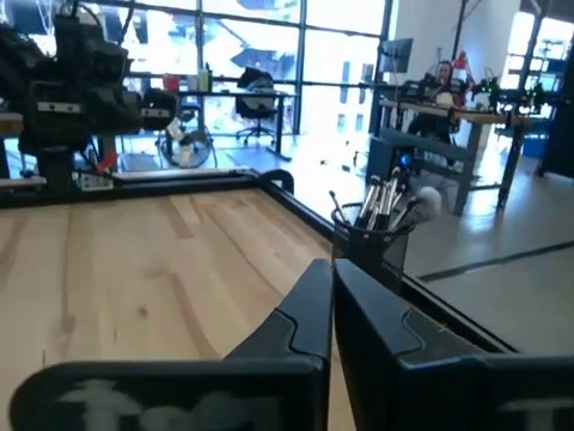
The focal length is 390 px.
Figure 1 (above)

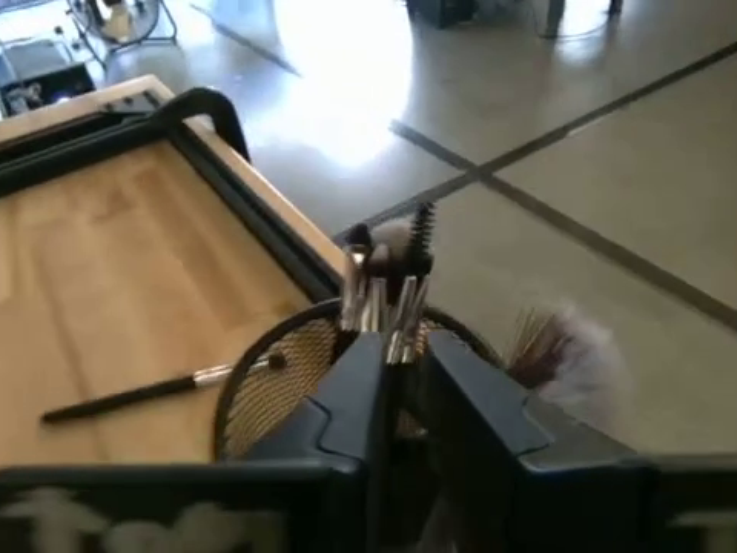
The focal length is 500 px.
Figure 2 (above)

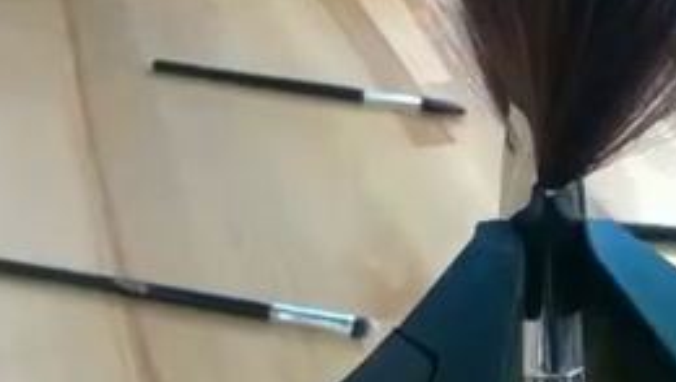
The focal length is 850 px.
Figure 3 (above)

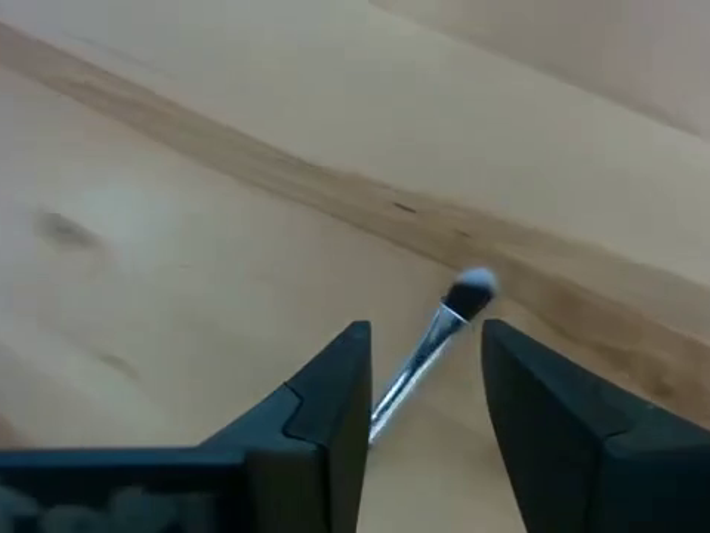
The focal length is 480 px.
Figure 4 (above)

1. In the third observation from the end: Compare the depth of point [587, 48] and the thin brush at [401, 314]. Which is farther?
point [587, 48]
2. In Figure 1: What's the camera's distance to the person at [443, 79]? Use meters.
3.67 m
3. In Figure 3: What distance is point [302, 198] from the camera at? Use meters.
0.37 m
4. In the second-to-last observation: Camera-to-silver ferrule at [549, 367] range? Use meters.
0.10 m
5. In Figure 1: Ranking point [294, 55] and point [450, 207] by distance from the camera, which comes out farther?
point [294, 55]
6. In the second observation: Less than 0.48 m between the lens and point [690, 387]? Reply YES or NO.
NO
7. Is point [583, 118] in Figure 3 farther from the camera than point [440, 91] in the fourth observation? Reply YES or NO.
NO
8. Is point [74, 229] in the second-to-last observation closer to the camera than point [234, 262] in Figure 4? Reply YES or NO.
NO
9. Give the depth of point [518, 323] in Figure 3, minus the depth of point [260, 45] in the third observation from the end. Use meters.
-2.96 m
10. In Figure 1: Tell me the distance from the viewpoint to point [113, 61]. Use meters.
0.52 m
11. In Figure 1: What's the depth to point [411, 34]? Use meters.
4.29 m
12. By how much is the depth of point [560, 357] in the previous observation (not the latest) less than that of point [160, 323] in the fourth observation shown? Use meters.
0.04 m
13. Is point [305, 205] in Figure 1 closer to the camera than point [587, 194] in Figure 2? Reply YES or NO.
YES
